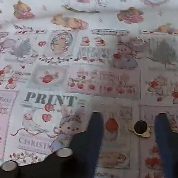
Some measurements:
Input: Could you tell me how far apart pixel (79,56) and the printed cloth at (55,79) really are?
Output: Between pixel (79,56) and the printed cloth at (55,79), the distance is 0.037 m.
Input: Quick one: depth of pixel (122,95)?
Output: The image puts pixel (122,95) at a depth of 0.173 m.
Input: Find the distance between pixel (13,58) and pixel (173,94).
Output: As the crow flies, pixel (13,58) to pixel (173,94) is 0.191 m.
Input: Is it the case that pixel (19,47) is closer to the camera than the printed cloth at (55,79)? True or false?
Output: False
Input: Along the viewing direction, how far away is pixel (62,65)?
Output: The camera sees pixel (62,65) at a depth of 0.200 m.
